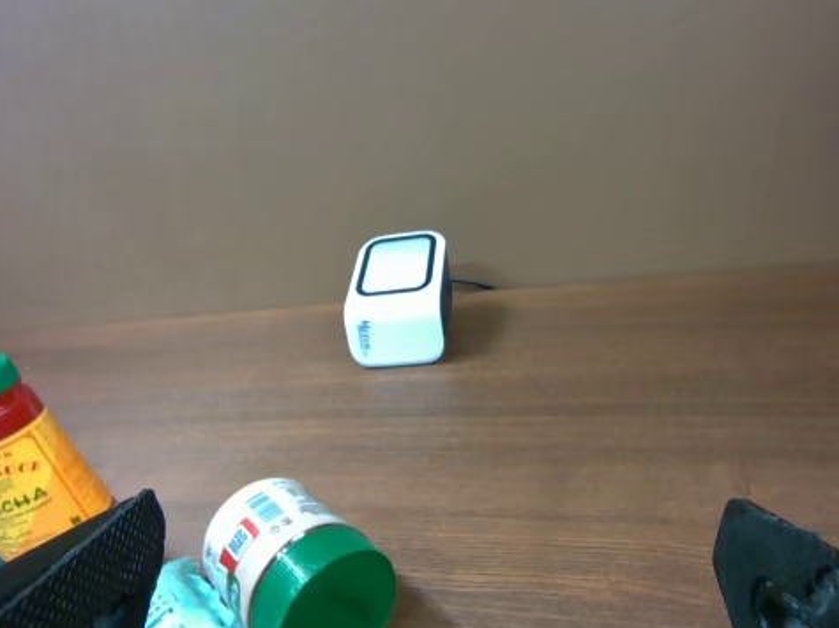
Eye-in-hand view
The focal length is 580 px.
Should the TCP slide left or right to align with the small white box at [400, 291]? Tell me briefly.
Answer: Left, no doubt.
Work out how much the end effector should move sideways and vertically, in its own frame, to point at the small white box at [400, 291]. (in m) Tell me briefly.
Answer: Shift 0.038m left and 0.122m down.
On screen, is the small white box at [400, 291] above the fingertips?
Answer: Yes.
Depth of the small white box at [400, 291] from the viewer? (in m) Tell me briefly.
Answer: The small white box at [400, 291] sits about 0.511m away.
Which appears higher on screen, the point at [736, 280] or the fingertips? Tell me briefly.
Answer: The point at [736, 280] is higher in the photo.
